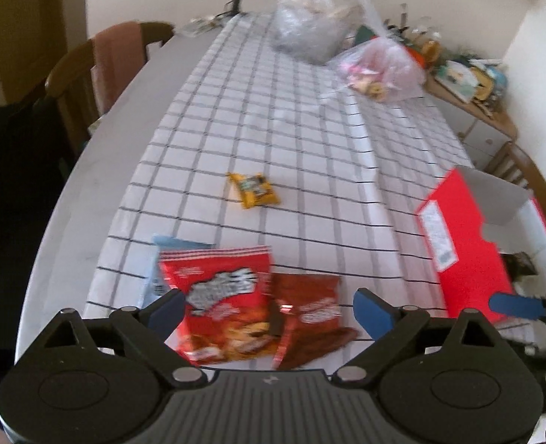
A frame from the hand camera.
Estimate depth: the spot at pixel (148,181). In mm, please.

Approx. 314 millimetres.

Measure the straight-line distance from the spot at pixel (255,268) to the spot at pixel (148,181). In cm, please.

Approx. 17.8 centimetres.

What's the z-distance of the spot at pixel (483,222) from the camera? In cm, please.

Approx. 26.4 centimetres.

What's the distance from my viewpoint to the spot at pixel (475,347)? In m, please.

Approx. 0.059 metres.

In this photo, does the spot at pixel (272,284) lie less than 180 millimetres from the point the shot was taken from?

No.

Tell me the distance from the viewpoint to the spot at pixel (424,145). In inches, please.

Approx. 20.7 inches.

